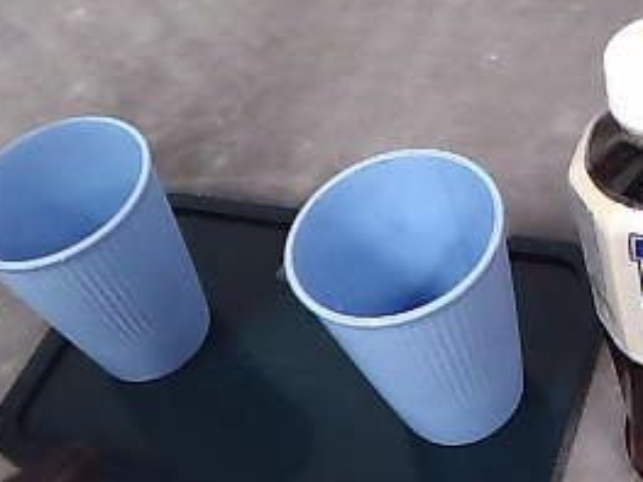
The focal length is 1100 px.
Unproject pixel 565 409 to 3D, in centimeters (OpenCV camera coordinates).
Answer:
(10.1, 7.0, 45.1)

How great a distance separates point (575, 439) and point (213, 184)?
0.253m

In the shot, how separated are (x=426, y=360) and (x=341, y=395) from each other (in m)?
0.098

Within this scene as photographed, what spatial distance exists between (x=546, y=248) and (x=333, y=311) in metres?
0.156

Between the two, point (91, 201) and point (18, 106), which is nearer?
point (91, 201)

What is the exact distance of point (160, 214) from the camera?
0.481 metres

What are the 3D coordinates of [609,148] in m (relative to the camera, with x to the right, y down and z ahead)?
(0.081, -0.026, 0.305)

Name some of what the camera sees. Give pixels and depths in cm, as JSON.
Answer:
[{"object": "cups", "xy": [84, 250], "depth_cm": 45.1}]

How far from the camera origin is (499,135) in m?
0.564

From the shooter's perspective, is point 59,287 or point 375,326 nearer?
point 375,326

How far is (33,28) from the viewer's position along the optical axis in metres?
0.749

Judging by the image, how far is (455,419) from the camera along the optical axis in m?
0.437

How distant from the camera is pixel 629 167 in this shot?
29.7cm

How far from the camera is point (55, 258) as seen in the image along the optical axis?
44.9cm

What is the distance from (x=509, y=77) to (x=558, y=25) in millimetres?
46

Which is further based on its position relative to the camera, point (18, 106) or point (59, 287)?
point (18, 106)

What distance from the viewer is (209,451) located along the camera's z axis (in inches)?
19.47

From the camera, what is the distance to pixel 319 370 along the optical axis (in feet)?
1.649
